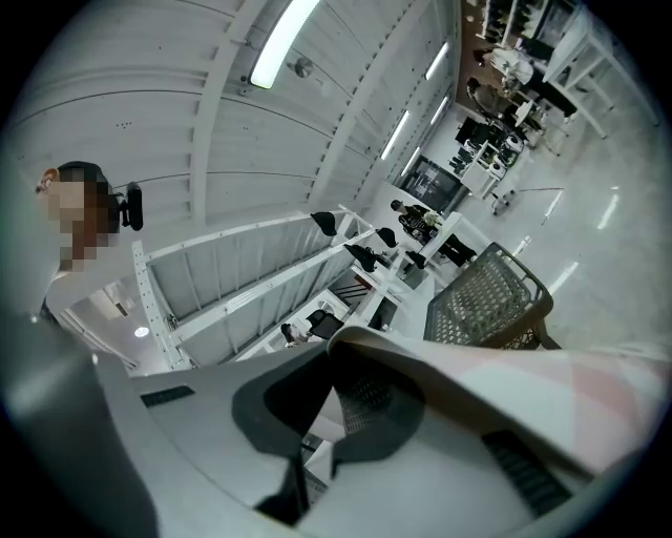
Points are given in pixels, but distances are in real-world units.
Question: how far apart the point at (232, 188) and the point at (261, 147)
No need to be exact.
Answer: 51 centimeters.

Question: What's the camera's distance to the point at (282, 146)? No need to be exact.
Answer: 144 centimeters.

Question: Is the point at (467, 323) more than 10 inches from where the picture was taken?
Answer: Yes.

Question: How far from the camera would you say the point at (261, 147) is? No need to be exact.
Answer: 128 centimeters.

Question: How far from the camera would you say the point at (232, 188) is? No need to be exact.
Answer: 135 centimeters.

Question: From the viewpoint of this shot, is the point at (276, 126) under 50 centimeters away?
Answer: No.

